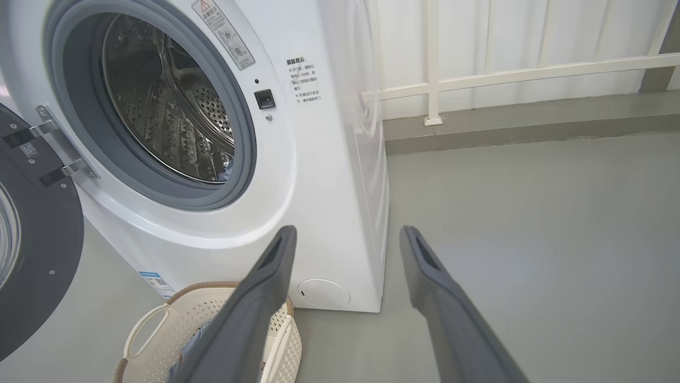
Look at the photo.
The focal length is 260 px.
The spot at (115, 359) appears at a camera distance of 23 inches.
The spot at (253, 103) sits 13 inches from the camera.
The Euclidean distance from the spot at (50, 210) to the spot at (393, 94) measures 41 inches.
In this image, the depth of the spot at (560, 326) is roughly 18 inches.
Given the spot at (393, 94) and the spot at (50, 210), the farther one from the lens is the spot at (393, 94).
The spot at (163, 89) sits 26 inches from the camera.
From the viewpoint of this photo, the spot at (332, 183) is 14 inches away.
